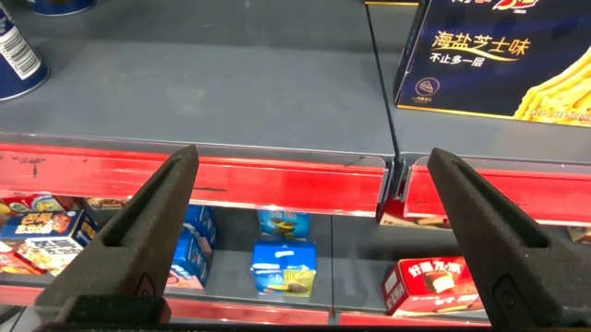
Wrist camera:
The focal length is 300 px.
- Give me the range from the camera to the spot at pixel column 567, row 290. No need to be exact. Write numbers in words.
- Six centimetres.
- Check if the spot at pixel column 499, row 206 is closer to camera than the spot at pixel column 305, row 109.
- Yes.
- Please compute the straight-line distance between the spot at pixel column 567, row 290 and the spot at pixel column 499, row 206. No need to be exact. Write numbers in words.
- Three centimetres.
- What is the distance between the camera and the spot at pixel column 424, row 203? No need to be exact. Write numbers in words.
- Twenty-three centimetres.
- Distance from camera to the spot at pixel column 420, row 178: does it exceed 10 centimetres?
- Yes.
